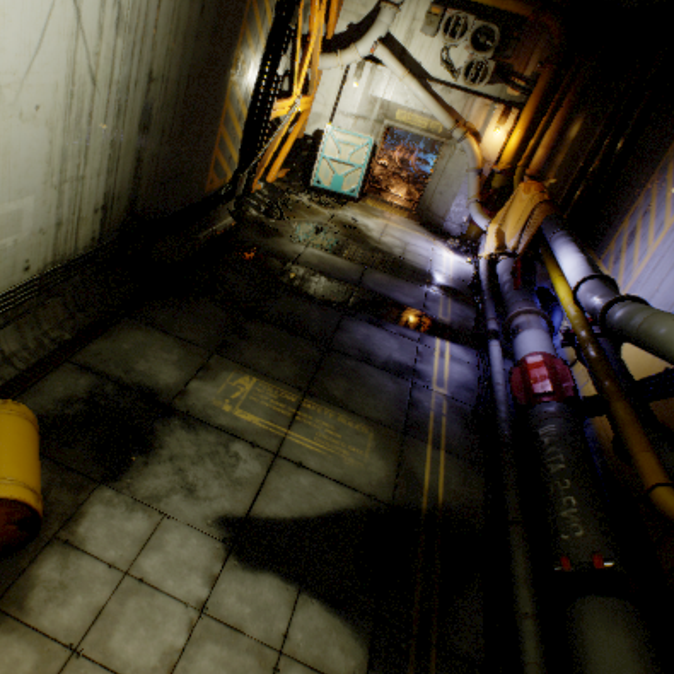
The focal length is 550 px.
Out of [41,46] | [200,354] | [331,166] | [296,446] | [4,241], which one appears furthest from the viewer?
[331,166]

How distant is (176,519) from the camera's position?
17.7 feet

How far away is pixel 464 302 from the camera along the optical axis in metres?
13.3

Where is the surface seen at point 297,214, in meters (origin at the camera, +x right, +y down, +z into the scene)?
(-1.16, -3.44, 15.07)

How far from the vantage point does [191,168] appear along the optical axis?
995 centimetres

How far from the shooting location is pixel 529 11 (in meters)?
15.1

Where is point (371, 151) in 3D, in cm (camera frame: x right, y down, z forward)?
(103, -618, 1813)

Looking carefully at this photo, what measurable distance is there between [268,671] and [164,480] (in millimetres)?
2132

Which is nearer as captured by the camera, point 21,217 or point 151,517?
point 151,517

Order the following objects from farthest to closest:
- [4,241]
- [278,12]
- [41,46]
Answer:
[278,12]
[4,241]
[41,46]

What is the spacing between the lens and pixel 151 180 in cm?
851

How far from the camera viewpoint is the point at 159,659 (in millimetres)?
4274

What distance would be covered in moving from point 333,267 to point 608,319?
625 cm

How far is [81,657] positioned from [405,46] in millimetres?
17185

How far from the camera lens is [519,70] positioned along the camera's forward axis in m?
16.3

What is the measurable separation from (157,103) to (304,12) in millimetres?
11053

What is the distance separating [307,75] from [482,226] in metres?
7.30

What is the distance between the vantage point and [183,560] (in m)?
5.06

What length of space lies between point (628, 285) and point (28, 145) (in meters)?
9.92

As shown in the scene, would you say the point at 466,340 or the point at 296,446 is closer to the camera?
the point at 296,446

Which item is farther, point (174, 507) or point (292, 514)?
point (292, 514)

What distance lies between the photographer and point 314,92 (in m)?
17.2

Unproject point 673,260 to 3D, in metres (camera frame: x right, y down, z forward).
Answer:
(5.22, -1.24, 9.37)
